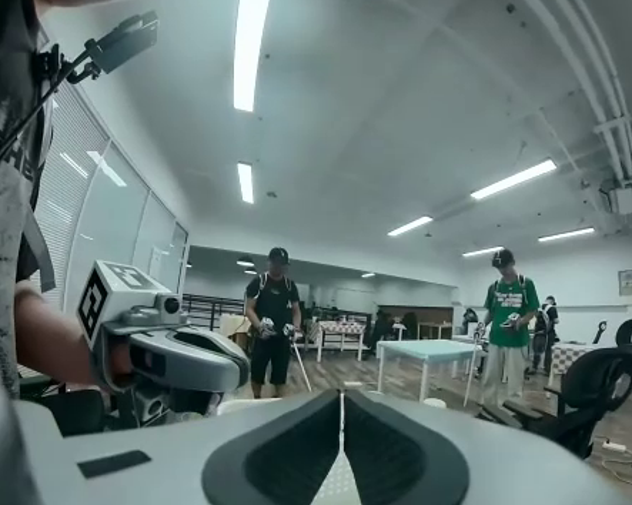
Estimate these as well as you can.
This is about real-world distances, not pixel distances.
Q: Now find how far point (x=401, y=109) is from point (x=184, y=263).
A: roughly 4.80 metres
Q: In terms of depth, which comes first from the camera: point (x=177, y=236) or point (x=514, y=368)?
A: point (x=514, y=368)
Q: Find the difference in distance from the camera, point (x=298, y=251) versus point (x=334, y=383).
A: roughly 2.54 metres
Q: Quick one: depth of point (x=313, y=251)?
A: roughly 5.39 metres
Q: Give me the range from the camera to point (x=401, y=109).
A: roughly 2.52 metres
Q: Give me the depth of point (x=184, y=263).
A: roughly 4.37 metres
